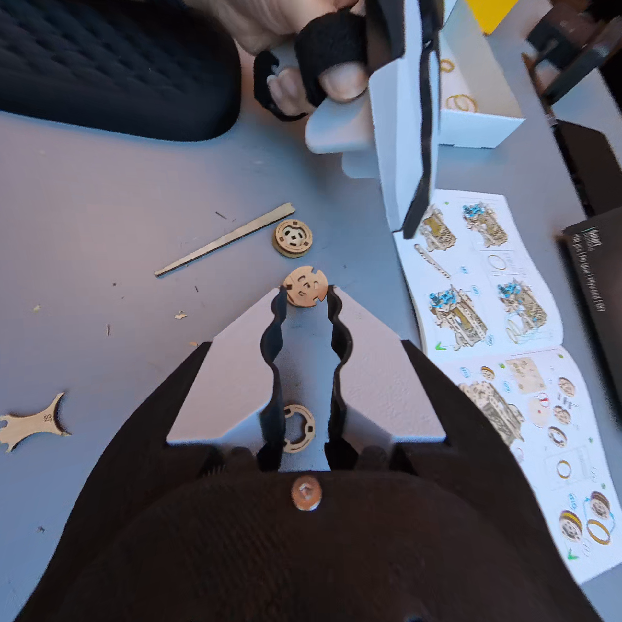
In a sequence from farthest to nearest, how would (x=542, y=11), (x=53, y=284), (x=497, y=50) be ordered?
1. (x=542, y=11)
2. (x=497, y=50)
3. (x=53, y=284)

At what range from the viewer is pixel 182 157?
0.600 ft

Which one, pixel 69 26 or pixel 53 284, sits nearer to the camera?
pixel 53 284

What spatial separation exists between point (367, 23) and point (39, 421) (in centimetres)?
22.6

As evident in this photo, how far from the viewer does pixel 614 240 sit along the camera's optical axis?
8.97 inches

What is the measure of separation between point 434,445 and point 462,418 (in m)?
0.01

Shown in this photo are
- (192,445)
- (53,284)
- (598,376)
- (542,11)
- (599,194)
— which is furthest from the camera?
(542,11)

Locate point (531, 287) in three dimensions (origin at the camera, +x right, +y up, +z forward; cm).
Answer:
(19.6, 2.1, 23.2)

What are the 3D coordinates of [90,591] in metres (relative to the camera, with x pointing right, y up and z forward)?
(-0.033, -0.042, 0.039)

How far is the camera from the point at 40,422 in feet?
0.40

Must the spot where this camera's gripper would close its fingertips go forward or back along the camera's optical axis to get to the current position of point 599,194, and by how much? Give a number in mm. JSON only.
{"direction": "forward", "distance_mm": 161}

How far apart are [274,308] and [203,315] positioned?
0.07 metres

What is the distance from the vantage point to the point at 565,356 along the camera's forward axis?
222mm

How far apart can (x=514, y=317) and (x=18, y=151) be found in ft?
1.19

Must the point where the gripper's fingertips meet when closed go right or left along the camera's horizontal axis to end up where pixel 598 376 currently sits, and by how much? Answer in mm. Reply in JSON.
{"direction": "right", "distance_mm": 254}

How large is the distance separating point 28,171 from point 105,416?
0.494 ft

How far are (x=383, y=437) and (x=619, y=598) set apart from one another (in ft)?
0.91

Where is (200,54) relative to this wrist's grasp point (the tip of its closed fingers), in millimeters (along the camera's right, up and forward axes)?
(-79, 172, 36)

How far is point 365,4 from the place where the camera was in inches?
4.13

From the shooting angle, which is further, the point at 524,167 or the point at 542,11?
the point at 542,11

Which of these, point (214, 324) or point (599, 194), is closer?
point (214, 324)

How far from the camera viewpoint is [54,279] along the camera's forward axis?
142 millimetres

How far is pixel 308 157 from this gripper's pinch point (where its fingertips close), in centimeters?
12.8

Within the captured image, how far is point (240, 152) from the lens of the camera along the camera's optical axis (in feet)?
0.65

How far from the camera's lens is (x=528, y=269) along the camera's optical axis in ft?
0.79

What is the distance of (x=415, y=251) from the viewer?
0.21m

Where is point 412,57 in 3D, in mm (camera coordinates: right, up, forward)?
(42, 106, 109)
